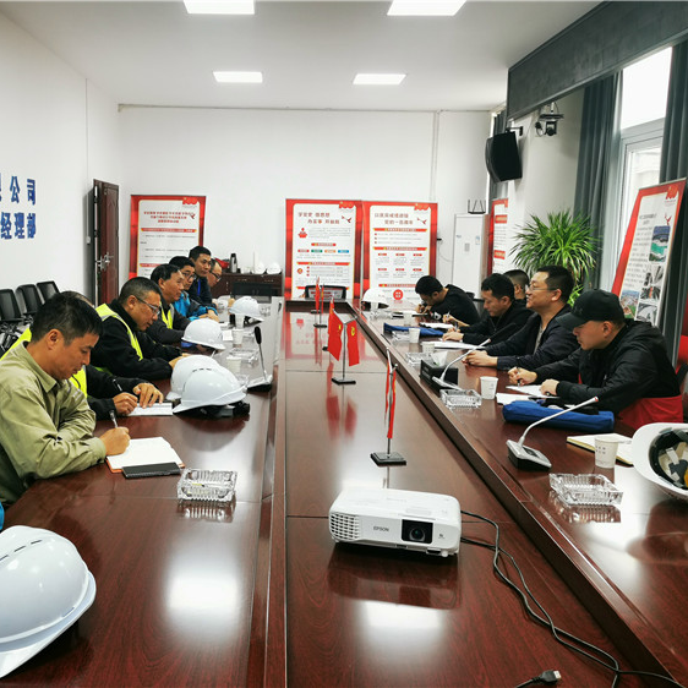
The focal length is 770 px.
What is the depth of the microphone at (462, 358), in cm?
323.2
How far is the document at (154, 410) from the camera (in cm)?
293.4
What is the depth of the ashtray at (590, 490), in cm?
205.8
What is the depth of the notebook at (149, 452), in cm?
238.6
